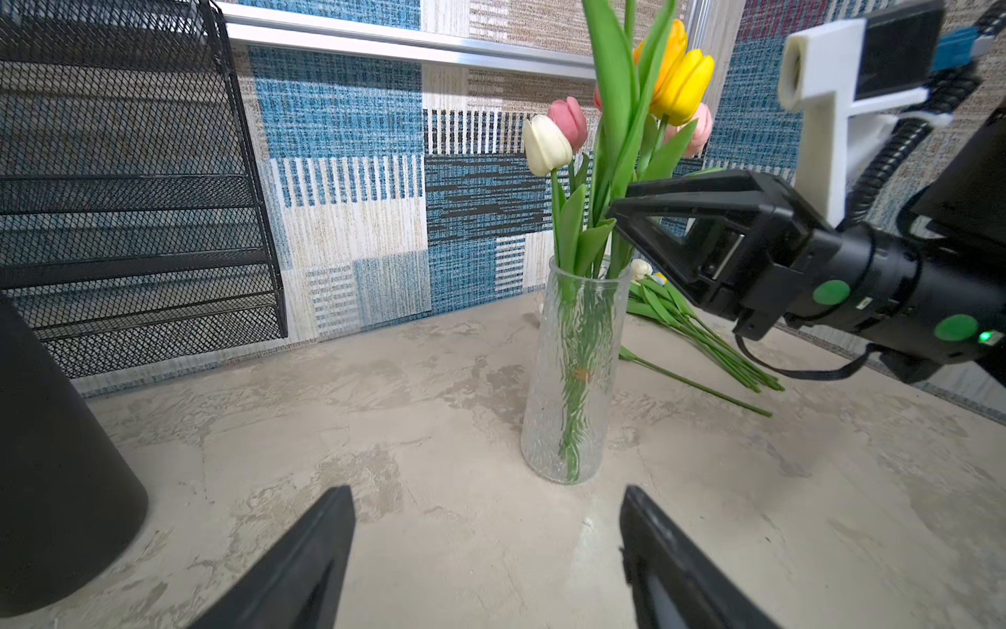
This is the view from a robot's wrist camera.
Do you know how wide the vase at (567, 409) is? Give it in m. 0.067 meters
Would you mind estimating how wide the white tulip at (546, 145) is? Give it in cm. 3.1 centimeters
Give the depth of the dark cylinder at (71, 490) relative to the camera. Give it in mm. 246 millimeters
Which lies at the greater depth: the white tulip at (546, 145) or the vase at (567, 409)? the vase
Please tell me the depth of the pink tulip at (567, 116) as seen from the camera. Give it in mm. 291 millimeters
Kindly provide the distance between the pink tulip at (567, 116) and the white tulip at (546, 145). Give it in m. 0.045 meters
